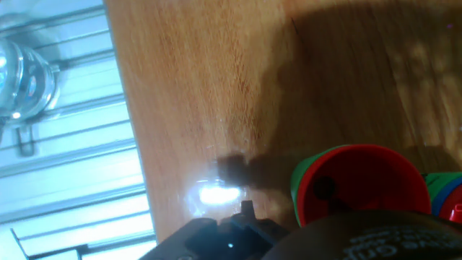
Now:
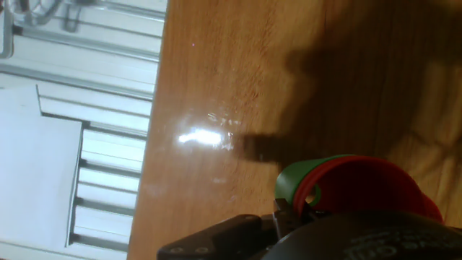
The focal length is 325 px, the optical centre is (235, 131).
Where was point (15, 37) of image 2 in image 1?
out of view
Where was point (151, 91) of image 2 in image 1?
[141, 181]
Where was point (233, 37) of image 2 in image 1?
[206, 86]
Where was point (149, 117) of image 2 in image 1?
[149, 210]
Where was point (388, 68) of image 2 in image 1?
[384, 49]
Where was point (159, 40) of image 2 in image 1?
[129, 124]
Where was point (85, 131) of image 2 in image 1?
[84, 256]
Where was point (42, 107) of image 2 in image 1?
[26, 251]
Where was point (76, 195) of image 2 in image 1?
out of view
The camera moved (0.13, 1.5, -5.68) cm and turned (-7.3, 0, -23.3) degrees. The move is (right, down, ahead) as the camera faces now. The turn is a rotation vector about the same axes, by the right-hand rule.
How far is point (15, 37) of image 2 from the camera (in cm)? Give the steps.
In image 1: out of view, so can't triangulate
Depth: about 37.1 cm
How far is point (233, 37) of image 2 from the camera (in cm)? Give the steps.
In image 1: (206, 86)
Lens distortion: small
Corrected for the turn = (206, 86) rotated by (7.3, 0, 23.3) degrees = (234, 36)
Shift in x = 234 - 233 = 1 px, too small to triangulate
Depth: about 36.6 cm
